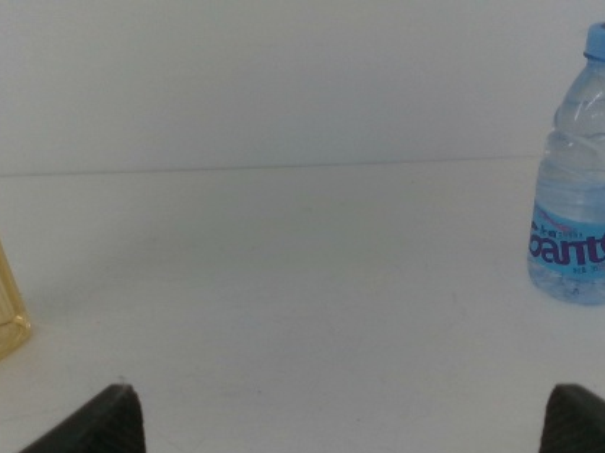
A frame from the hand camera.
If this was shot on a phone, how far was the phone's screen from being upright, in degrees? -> 29 deg
